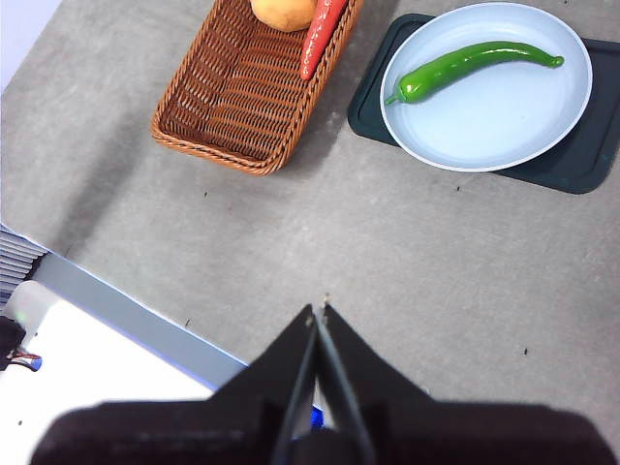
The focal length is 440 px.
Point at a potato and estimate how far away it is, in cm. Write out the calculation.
Location: (285, 15)
Edge pixels: (256, 15), (313, 15)
Apparent size = 313 − 256 = 57 px
Real size ≈ 7.1 cm
Depth = focal length × real size ÷ apparent size = 440 × 7.1 ÷ 57 = 54.8 cm
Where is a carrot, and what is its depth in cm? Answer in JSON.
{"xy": [313, 39], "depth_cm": 49.8}
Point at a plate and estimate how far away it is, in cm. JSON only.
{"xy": [502, 115], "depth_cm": 44.6}
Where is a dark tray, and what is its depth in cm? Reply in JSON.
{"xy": [575, 167], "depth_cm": 41.1}
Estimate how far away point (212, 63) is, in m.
0.56
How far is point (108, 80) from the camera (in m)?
0.67
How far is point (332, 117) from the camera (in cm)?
52.0
